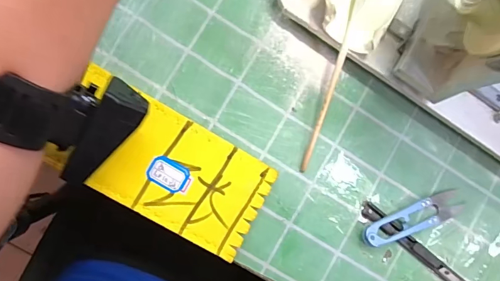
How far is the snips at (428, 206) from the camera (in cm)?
33.3
